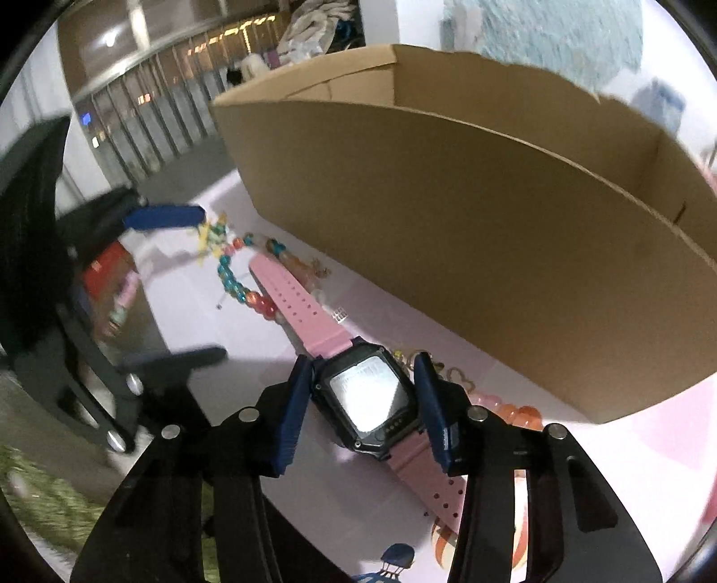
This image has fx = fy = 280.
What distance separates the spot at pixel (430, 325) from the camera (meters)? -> approx. 0.159 m
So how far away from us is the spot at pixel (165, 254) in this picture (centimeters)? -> approx. 23.4 cm
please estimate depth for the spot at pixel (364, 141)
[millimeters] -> approx. 98 mm
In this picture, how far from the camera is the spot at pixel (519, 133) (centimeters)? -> approx. 18.5 cm
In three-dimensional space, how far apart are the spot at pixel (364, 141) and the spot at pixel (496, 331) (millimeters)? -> approx. 107 mm
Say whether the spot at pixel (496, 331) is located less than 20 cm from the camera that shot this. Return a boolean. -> true
